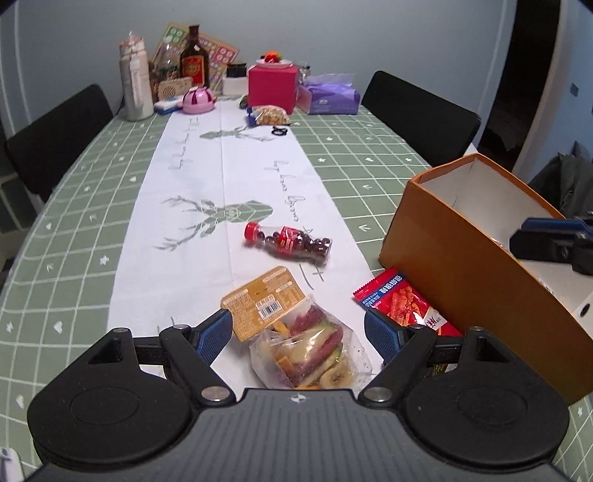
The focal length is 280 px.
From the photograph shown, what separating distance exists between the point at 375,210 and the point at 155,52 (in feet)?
2.86

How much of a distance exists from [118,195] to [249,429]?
45.8 cm

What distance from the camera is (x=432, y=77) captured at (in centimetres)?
93.7

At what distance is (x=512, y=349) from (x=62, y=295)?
1.654 ft

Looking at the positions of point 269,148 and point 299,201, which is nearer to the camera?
point 299,201

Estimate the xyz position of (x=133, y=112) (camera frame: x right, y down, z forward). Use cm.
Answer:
(-45.1, -37.1, 59.7)

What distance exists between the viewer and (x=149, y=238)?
1.061 ft

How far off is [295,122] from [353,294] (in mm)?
493

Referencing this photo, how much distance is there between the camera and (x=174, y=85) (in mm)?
703

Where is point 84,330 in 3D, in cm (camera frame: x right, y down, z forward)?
(-22.7, 8.9, 22.2)

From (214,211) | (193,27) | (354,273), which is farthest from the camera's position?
(193,27)

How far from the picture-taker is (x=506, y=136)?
7.646 feet

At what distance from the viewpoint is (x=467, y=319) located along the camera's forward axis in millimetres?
239

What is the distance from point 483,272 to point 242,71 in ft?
2.85

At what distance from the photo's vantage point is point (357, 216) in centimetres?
38.6

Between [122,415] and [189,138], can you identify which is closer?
[122,415]

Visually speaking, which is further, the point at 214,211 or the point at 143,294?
the point at 214,211

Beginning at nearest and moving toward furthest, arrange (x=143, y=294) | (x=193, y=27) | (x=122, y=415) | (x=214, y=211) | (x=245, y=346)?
(x=122, y=415), (x=245, y=346), (x=143, y=294), (x=214, y=211), (x=193, y=27)

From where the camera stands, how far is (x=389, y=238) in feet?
0.97

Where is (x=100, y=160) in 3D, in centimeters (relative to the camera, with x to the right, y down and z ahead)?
(-42.7, -18.8, 46.8)

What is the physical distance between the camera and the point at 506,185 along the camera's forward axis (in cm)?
32.2

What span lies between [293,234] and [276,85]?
49.3 cm

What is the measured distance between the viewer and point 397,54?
84.8 cm
